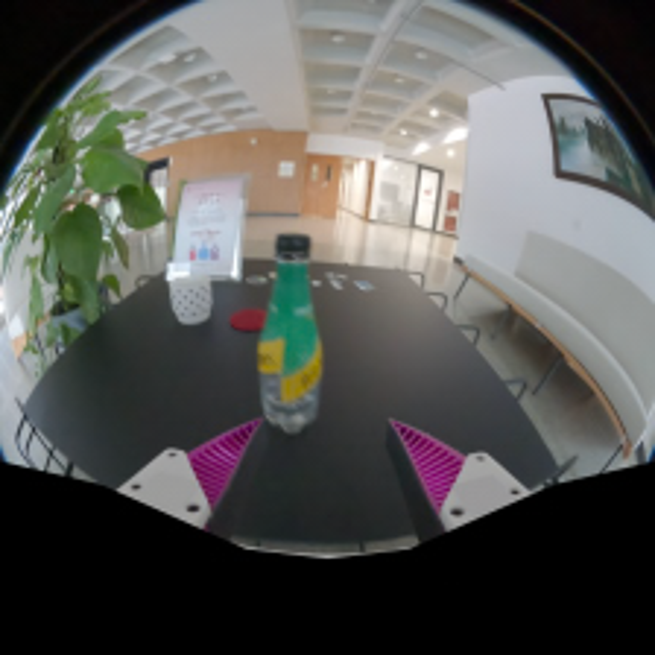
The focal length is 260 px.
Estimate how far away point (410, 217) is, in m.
6.414
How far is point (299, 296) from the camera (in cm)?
21.2
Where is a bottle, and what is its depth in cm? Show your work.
Pixel: (290, 352)
Opposite edges: (261, 333), (317, 333)
Size in pixels = 317 - 261 = 56 px
Real size ≈ 5.0 cm
Depth = focal length * real size / size in pixels = 260 * 5.0 / 56 = 23.2 cm
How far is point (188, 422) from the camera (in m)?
0.259
